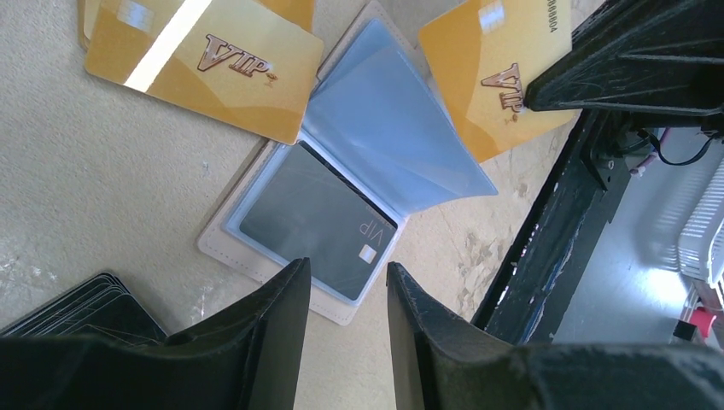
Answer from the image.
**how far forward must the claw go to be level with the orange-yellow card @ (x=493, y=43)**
5.5 cm.

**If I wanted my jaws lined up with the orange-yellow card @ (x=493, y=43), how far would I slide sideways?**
Right by 5.5 cm.

